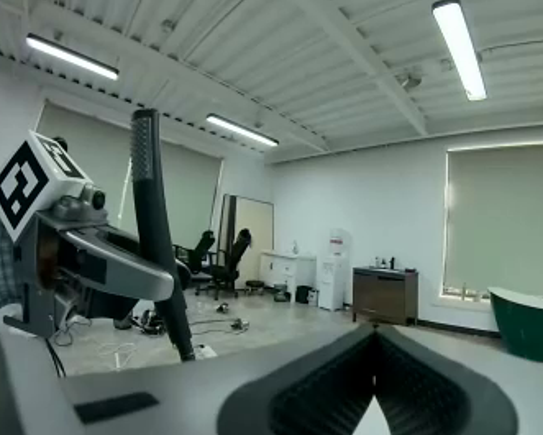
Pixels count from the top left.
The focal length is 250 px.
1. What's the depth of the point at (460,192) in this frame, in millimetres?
2640 mm
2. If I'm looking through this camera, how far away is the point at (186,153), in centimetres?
508.0 cm
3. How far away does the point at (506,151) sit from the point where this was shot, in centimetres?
213.9 cm
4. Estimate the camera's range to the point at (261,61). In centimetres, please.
251.9 cm
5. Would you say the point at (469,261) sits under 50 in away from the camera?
no
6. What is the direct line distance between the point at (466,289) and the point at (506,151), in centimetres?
201.1 cm
